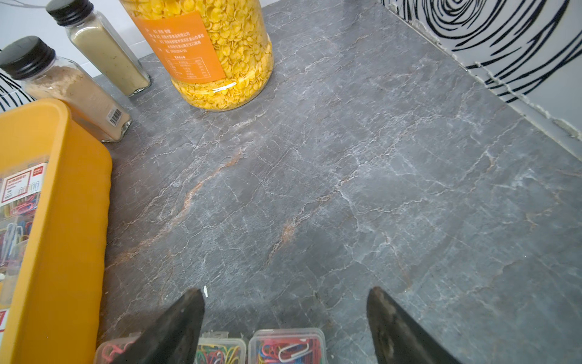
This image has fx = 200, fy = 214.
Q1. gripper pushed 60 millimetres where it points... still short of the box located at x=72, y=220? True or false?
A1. true

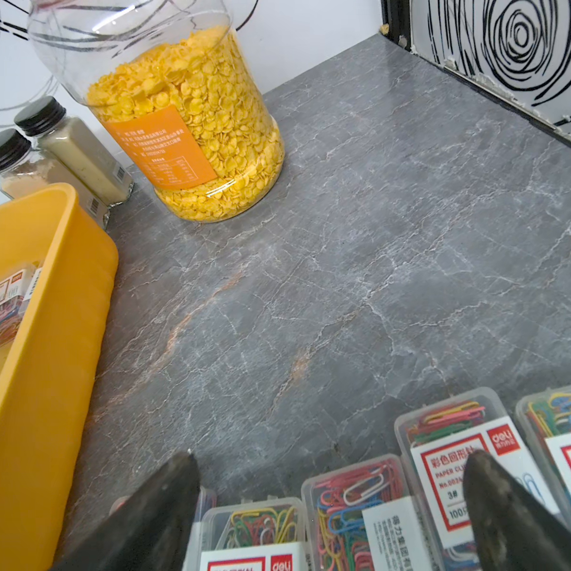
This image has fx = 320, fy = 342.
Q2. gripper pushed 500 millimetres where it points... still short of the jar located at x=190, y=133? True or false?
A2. false

